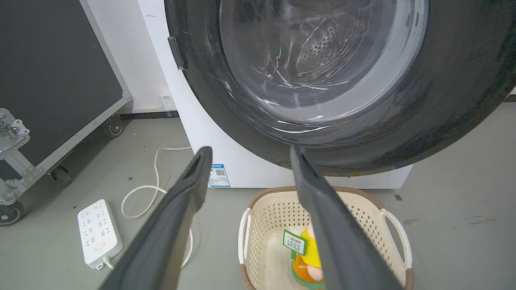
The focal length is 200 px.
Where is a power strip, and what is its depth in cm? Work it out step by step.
Position in the image: (99, 232)
Edges: (80, 238), (118, 231)
Size in pixels = √((118 - 80)² + (238 - 231)²) = 39 px
Actual size ≈ 12.2 cm
Depth = focal length · actual size / size in pixels = 200 · 12.2 / 39 = 62.6 cm
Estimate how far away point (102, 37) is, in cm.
93.4
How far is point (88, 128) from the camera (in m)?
0.870
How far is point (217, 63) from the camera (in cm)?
39.8
